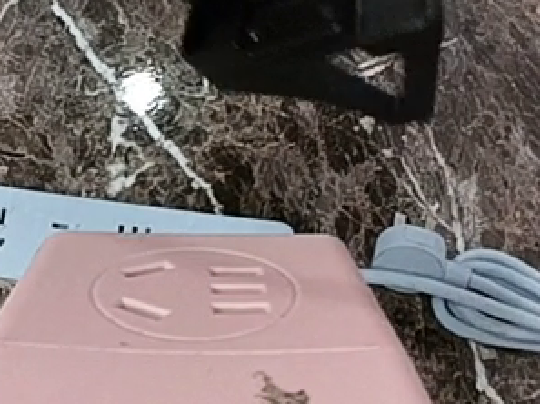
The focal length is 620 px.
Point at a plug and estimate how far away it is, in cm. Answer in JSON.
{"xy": [408, 252], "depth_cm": 27.7}
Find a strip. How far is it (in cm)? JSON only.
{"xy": [22, 222], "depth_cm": 28.5}
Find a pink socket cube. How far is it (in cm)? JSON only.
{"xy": [195, 392], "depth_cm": 6.6}
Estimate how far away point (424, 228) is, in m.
0.313
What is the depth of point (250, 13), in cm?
15.8
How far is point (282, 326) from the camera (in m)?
0.080
